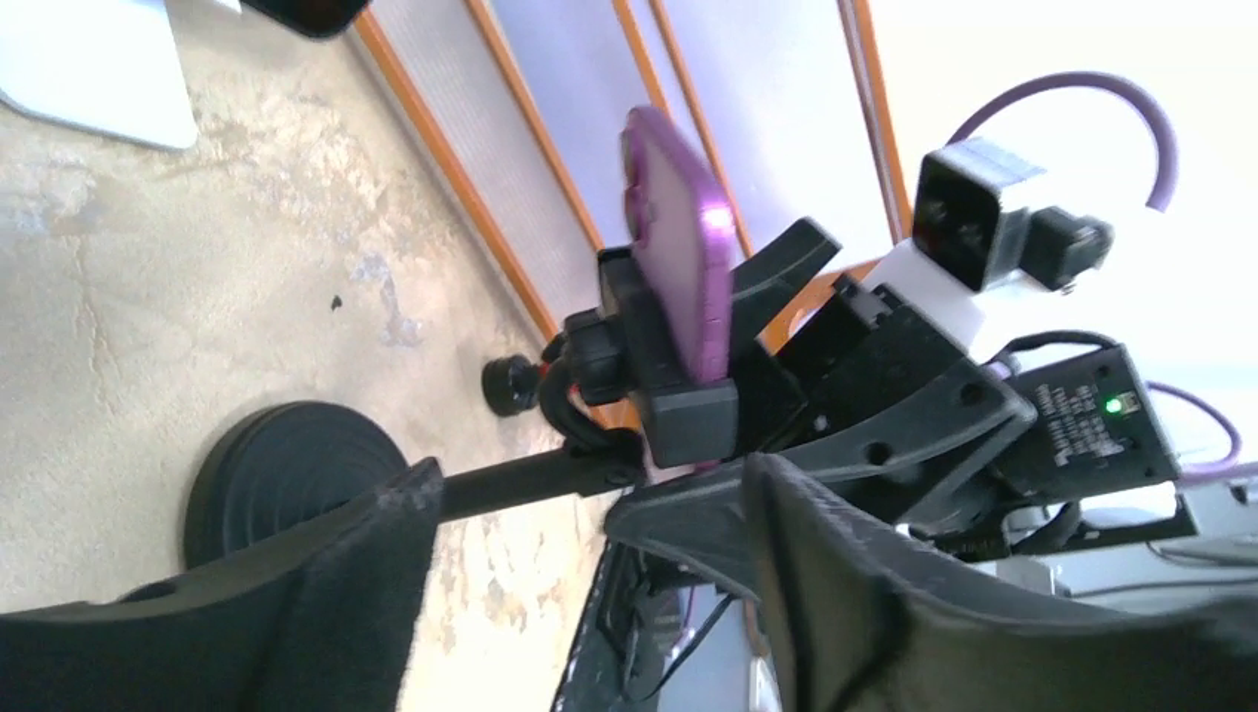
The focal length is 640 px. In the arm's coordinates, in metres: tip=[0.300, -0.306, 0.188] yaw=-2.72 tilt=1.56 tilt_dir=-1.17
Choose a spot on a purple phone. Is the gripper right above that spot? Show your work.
Purple phone: at (678, 214)
Where the gripper would land: (142, 598)
Error right in the image ≈ -0.026 m (measured in the arm's xy plane; from this camera angle, the point appears right of the landing spot)
Error up in the image ≈ 0.045 m
Image right, in the arm's axes = (cos(yaw), sin(yaw)) = (cos(-2.72), sin(-2.72)) = (-0.912, -0.409)
Image up, in the arm's axes = (-sin(yaw), cos(yaw)) = (0.409, -0.912)
Move = error right · image right + error up · image up = -0.026 · (-0.912, -0.409) + 0.045 · (0.409, -0.912) = (0.042, -0.030) m
Target = tip + move = (0.300, -0.306) + (0.042, -0.030) = (0.342, -0.336) m
Distance to move = √(0.042² + (-0.030)²) = 0.052 m
Lined up (within 0.02 m)? 0.052 ≥ 0.02, so no
